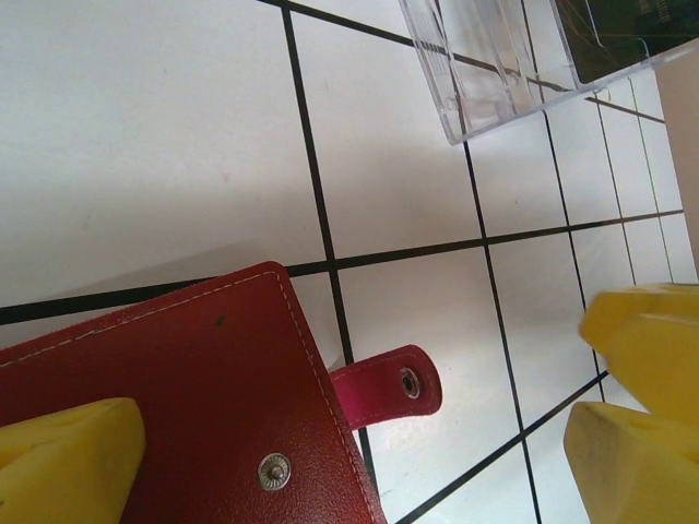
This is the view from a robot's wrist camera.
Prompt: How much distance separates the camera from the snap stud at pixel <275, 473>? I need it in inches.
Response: 4.3 inches, roughly.

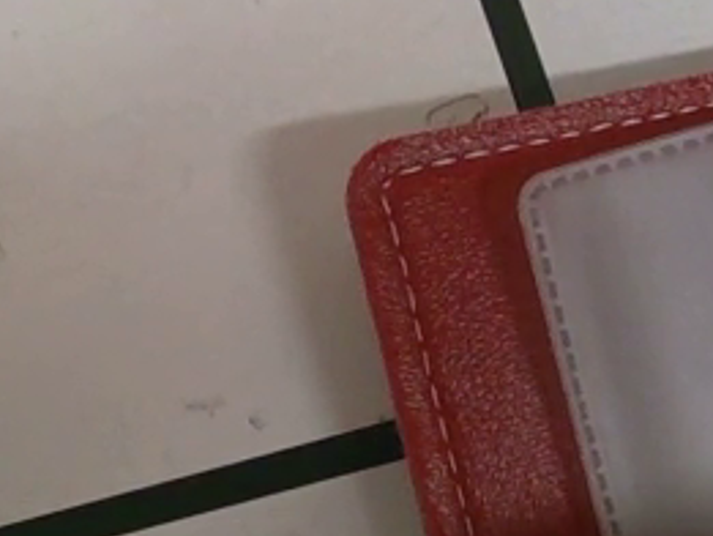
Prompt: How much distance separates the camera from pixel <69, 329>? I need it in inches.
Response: 4.4 inches, roughly.

